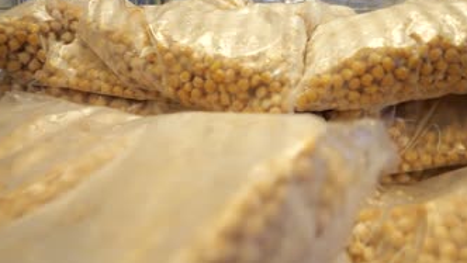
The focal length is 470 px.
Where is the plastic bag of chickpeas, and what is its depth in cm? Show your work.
Pixel: (203, 49)
Edge pixels: (82, 30), (301, 63)
Apparent span = √((301 - 82)² + (63 - 30)²) = 221 px
True span ≈ 20.5 cm
Distance = focal length × true span / apparent span = 470 × 20.5 / 221 = 43.6 cm
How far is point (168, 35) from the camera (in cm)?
43.7
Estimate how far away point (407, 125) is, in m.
0.431
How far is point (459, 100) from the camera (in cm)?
44.4
